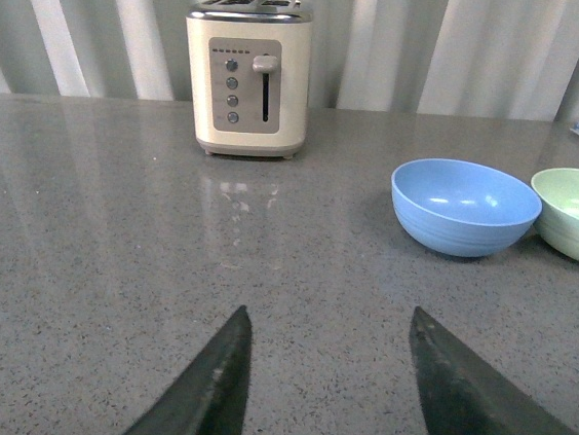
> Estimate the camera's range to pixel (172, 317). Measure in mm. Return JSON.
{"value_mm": 304}
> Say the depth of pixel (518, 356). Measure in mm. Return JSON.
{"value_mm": 285}
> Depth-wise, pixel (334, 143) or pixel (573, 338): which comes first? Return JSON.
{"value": "pixel (573, 338)"}
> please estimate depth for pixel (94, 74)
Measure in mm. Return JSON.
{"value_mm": 798}
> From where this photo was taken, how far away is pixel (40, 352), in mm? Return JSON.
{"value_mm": 270}
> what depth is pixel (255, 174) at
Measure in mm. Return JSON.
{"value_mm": 526}
